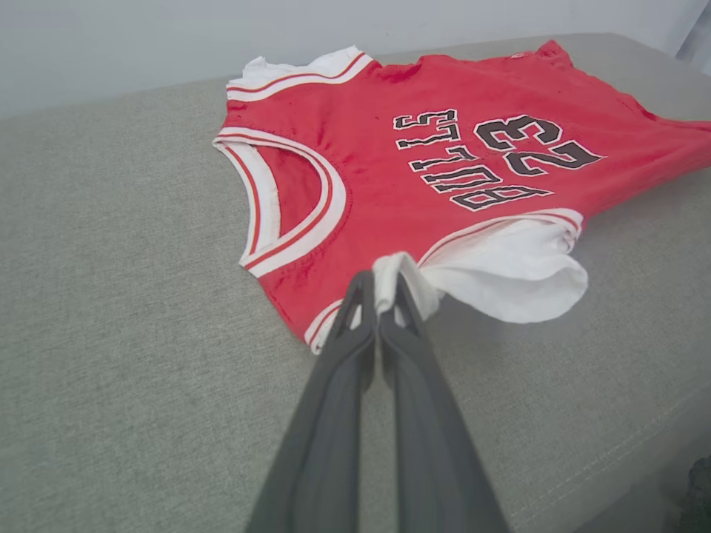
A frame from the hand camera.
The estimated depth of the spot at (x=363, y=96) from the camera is 366 mm.
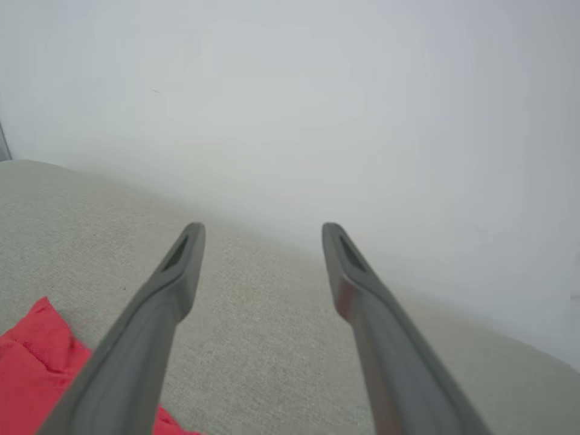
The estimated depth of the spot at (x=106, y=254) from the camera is 373 mm.
